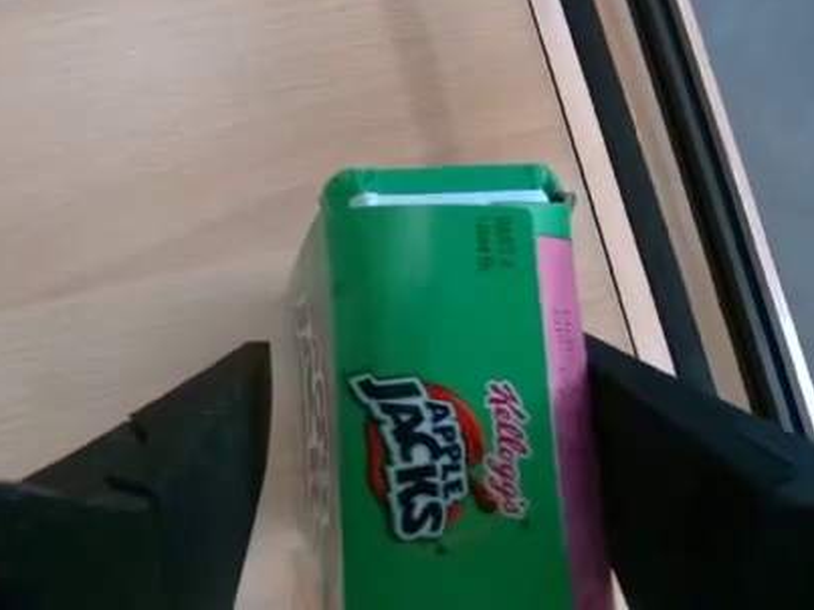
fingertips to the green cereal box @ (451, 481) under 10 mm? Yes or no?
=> No
